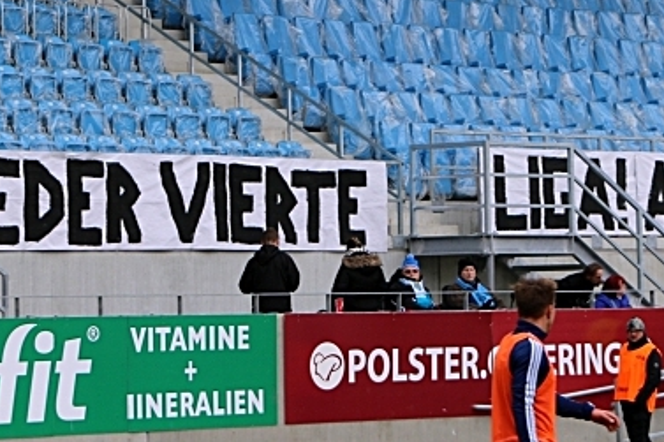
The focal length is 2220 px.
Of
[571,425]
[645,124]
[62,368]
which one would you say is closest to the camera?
[62,368]

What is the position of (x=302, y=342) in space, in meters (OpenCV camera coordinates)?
(-0.28, 1.14, 20.85)

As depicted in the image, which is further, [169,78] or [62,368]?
[169,78]

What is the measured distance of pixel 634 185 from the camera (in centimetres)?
2620

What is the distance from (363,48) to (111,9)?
129 inches

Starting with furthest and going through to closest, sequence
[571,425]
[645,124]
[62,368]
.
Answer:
[645,124] > [571,425] > [62,368]

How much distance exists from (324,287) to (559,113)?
5918 mm

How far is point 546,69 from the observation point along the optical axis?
29.6 m

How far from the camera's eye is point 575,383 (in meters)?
22.9

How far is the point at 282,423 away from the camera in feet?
68.1

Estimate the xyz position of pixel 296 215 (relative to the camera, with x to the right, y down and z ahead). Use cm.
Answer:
(-37, -6, 2338)

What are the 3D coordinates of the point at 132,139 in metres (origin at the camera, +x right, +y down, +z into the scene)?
(-2.12, -0.86, 23.62)

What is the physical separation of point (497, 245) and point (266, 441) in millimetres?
4646

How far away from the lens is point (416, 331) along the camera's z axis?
850 inches

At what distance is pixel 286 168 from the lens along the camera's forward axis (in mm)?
23305

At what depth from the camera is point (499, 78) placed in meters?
28.6

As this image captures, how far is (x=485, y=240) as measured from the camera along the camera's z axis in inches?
950

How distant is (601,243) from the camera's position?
992 inches

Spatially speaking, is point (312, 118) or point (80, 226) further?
point (312, 118)

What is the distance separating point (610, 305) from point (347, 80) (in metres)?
5.08

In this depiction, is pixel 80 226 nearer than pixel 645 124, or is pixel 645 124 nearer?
pixel 80 226

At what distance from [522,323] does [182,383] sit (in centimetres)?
964

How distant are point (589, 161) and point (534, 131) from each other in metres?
2.53
